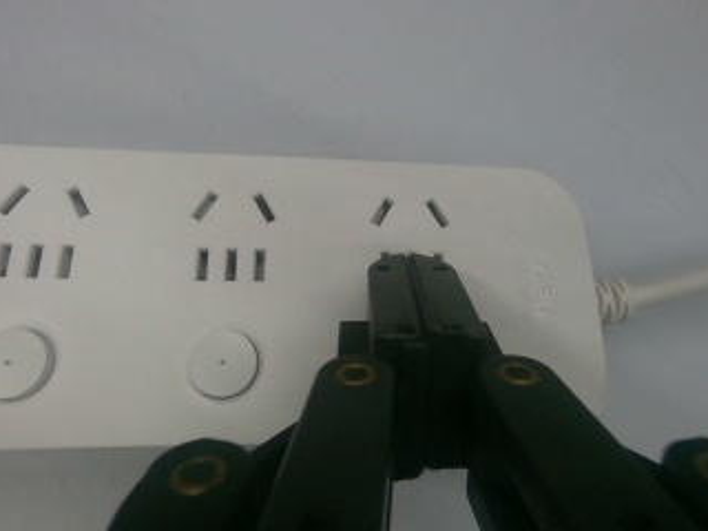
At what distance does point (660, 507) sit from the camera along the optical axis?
0.048 m

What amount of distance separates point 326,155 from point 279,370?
7.7cm

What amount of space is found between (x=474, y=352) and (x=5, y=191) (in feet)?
0.347

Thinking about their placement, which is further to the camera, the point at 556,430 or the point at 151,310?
the point at 151,310

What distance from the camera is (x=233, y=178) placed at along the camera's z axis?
0.114 meters

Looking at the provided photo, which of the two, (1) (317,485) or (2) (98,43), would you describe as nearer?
(1) (317,485)

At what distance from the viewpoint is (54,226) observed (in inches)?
4.14

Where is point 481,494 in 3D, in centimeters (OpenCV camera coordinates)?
(1.9, 3.5, 7.3)

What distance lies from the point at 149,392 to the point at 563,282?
9.7 cm

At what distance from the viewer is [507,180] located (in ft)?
0.401

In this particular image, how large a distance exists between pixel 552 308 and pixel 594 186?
70 millimetres

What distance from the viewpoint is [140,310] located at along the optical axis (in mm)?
102

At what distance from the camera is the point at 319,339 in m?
0.105

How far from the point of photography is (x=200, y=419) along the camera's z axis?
0.319 feet

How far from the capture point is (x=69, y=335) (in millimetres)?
99

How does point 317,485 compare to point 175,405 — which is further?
point 175,405

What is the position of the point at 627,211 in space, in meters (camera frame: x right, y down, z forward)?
(0.092, -0.018, 0.161)

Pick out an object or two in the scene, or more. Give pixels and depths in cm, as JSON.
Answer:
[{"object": "white plastic three-outlet power strip", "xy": [217, 299], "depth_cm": 10.5}]
